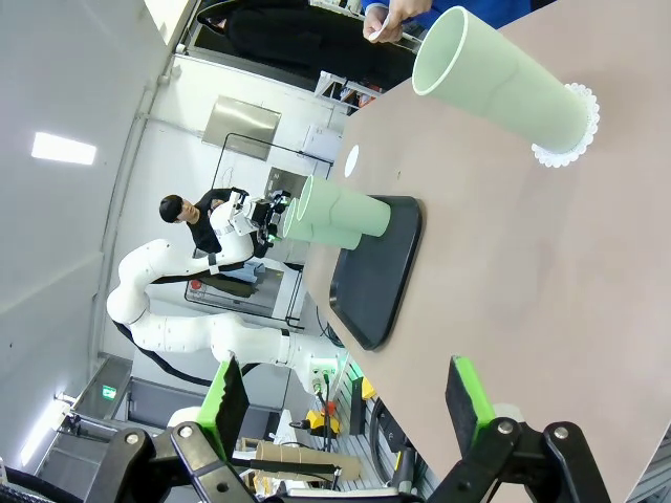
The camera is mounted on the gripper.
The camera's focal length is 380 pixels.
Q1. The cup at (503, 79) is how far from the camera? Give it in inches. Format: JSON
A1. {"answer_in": 9.9}

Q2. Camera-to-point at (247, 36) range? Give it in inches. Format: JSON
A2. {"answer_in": 81.8}

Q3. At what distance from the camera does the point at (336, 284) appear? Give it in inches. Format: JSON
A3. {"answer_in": 34.5}

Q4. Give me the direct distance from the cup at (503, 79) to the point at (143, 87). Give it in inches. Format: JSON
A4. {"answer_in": 160.8}

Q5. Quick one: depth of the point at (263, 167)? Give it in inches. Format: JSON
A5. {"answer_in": 166.7}

